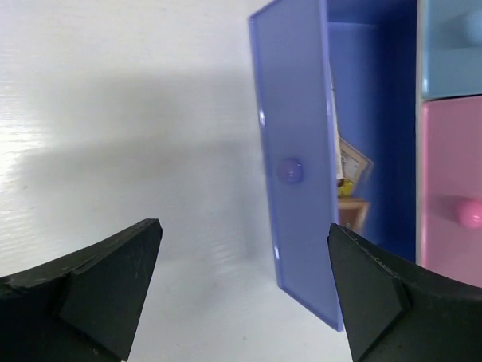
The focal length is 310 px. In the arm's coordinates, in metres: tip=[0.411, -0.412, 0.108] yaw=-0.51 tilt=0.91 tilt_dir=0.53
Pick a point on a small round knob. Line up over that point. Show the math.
Small round knob: at (473, 211)
Where the gripper would land: (179, 203)
Gap right in the image ≈ 0.150 m
Gap up in the image ≈ 0.000 m
Image right, in the arm's axes = (cos(yaw), sin(yaw)) = (cos(-0.51), sin(-0.51)) = (0.873, -0.488)
Image up, in the arm's axes = (-sin(yaw), cos(yaw)) = (0.488, 0.873)
Move = gap right × image right + gap up × image up = 0.150 × (0.873, -0.488) + 0.000 × (0.488, 0.873) = (0.131, -0.073) m
Goal = tip + move = (0.411, -0.412) + (0.131, -0.073) = (0.542, -0.485) m
Length of the move = √(0.131² + (-0.073)²) = 0.150 m
Lined up before the move (within 0.02 m)? 0.150 ≥ 0.02, so no
